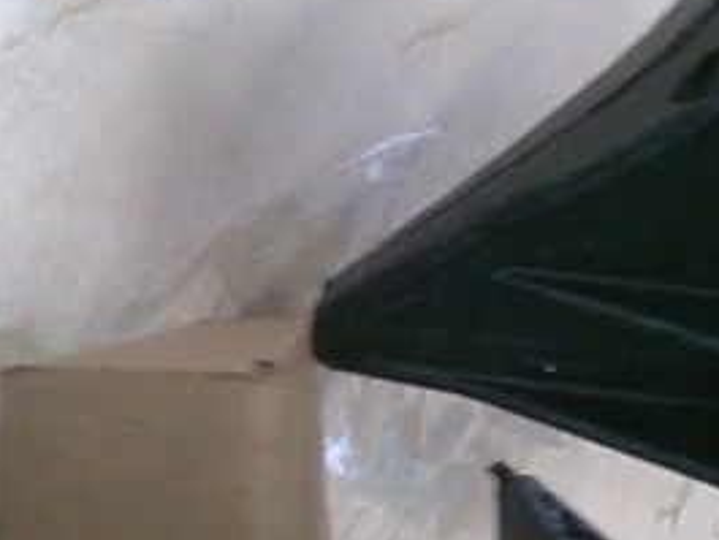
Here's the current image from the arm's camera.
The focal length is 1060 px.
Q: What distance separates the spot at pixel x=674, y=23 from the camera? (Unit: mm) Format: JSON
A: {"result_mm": 159}
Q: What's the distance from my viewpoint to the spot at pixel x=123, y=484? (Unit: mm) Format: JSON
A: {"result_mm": 93}
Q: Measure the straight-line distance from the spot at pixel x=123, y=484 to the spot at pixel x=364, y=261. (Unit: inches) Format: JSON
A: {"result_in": 4}
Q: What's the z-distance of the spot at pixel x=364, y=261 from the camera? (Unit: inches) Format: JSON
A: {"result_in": 7}
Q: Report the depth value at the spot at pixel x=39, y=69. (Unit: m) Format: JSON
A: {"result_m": 0.21}
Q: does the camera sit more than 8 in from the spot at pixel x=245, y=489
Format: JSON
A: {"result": false}
